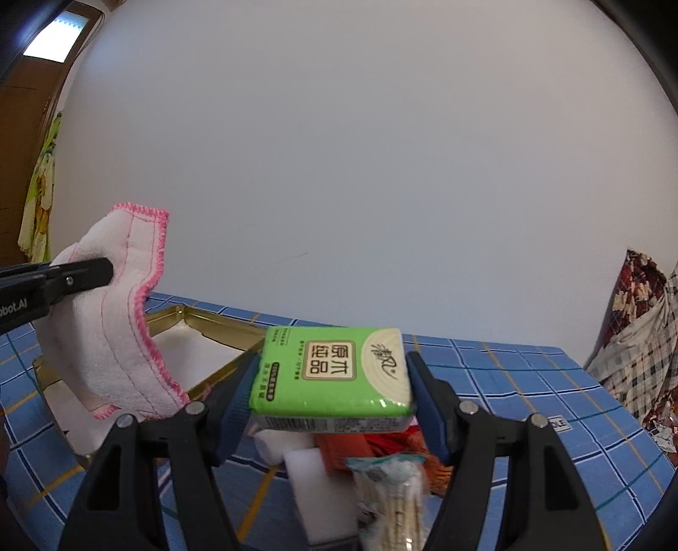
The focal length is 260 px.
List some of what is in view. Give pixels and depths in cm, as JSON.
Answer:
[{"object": "green tissue pack", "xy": [335, 369], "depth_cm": 10.1}, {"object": "wrapped packet", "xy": [394, 496], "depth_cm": 11.0}, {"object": "blue checked tablecloth", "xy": [530, 382], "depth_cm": 32.4}, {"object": "tray", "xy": [212, 322], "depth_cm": 37.5}]

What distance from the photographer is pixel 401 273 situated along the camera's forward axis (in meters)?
0.479

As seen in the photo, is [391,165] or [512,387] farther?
[391,165]

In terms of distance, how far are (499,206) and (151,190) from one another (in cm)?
80.3

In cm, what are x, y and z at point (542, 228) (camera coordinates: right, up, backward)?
(45.2, 13.3, -40.5)

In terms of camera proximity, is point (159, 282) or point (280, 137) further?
point (159, 282)

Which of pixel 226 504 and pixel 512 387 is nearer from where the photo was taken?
pixel 226 504

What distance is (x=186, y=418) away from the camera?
2.57 inches

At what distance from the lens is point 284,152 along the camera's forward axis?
0.455 meters

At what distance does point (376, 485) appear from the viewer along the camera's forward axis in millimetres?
119

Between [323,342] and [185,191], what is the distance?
569 mm

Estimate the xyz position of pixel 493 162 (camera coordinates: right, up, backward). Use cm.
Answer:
(32.2, 25.4, -39.4)

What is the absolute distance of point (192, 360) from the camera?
1.016ft

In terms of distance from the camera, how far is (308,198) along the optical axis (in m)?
0.471

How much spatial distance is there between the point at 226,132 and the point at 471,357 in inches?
26.44

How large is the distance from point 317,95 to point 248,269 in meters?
0.391

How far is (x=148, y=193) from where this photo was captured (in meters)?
0.517

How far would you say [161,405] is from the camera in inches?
5.23
